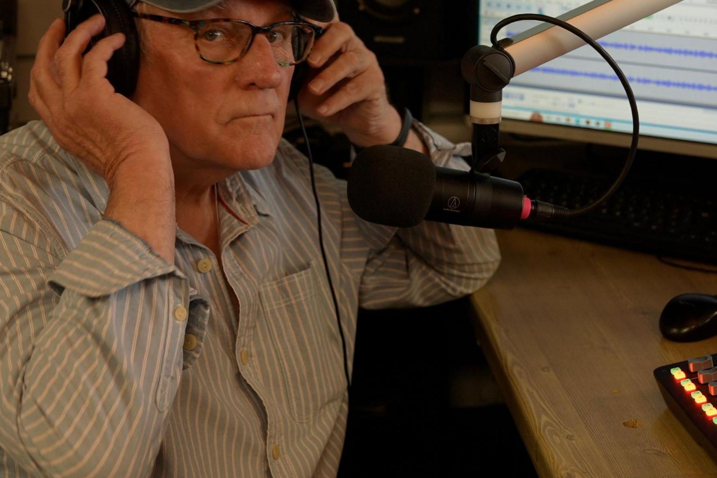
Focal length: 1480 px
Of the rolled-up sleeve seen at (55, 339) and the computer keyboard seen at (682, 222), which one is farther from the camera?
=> the computer keyboard
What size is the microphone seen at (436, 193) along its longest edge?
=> about 0.19 m
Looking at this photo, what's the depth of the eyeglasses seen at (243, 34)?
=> about 1.40 m
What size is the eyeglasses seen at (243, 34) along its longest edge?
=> about 0.17 m
